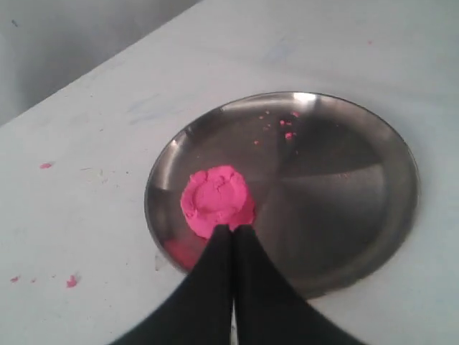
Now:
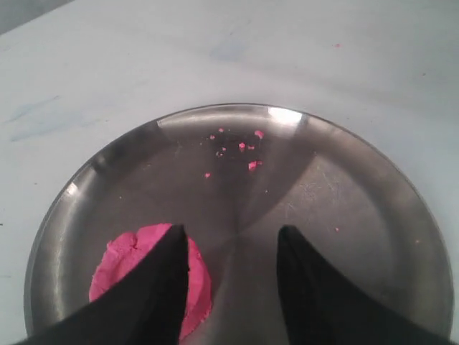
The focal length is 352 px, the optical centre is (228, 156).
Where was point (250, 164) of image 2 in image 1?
[287, 135]
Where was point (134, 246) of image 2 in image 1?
[206, 179]
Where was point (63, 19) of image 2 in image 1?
[157, 41]
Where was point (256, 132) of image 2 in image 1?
[292, 112]
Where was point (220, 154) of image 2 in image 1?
[266, 128]
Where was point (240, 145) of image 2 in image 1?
[281, 122]
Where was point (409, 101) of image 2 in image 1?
[421, 86]
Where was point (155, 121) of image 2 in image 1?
[221, 107]
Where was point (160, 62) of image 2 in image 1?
[226, 67]
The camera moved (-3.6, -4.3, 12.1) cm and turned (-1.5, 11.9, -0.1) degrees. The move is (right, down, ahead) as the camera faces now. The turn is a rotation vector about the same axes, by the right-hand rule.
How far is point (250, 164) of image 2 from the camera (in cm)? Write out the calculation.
Match in image 1: (287, 135)
Lens distortion: small
Without the rotation = (287, 135) rotated by (1.5, -11.9, 0.1) degrees = (213, 126)
Disparity in y = 126 − 164 = -38 px
Pixels from centre = 126 − 156 = -30 px
Depth = (focal length × move down − pixels from centre × move ahead) ÷ disparity = (352 × (-4.3) − (-30) × 12.1) ÷ (-38) = (-1513.6 − (-363)) ÷ (-38) = -1150.6 ÷ (-38) = 30.3 cm
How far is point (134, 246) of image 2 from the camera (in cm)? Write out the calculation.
Match in image 1: (206, 179)
Lens distortion: small
Without the rotation = (206, 179) rotated by (1.5, -11.9, 0.1) degrees = (131, 170)
Disparity in y = 170 − 246 = -76 px
Pixels from centre = 170 − 156 = 14 px
Depth = (focal length × move down − pixels from centre × move ahead) ÷ disparity = (352 × (-4.3) − 14 × 12.1) ÷ (-76) = (-1513.6 − 169.4) ÷ (-76) = -1683 ÷ (-76) = 22.1 cm
